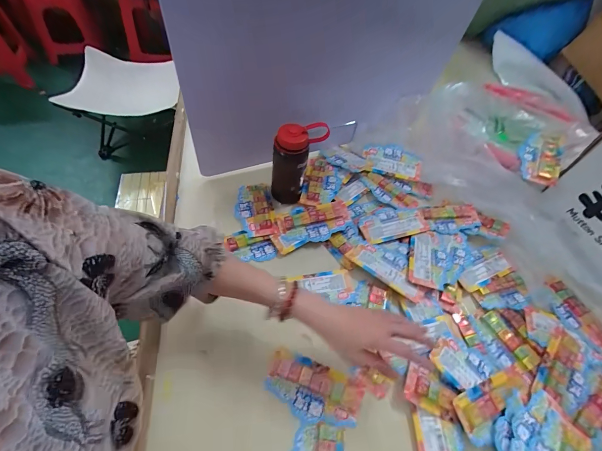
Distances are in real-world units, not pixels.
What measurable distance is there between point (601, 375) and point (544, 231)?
10.18 inches

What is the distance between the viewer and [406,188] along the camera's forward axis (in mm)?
682

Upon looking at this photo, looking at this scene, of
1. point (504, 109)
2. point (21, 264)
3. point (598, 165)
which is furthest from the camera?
point (504, 109)

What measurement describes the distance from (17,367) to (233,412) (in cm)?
45.0

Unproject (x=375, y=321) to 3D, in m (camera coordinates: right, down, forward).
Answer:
(0.097, 0.124, 0.374)

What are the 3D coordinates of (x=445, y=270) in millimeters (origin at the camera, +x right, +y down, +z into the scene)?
(272, 84, 545)

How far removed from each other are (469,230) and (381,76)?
0.365 metres

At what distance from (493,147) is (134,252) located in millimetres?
695

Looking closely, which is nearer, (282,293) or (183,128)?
(282,293)

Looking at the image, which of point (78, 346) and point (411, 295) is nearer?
point (78, 346)

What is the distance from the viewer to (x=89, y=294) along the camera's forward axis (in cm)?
25.0

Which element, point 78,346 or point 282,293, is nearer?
point 78,346

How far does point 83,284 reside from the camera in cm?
24.2

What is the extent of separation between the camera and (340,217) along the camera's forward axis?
588 millimetres

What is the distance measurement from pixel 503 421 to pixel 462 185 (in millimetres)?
449

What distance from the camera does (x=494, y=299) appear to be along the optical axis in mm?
540

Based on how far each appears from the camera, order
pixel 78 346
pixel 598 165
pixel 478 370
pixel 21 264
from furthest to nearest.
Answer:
pixel 598 165 → pixel 478 370 → pixel 78 346 → pixel 21 264

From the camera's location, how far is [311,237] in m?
0.572

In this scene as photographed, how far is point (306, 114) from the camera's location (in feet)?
2.040

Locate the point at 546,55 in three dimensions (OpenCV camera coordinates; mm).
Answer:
(842, -584, 992)

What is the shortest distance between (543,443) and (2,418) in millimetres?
593

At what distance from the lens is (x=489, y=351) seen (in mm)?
489

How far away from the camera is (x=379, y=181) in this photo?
0.680m
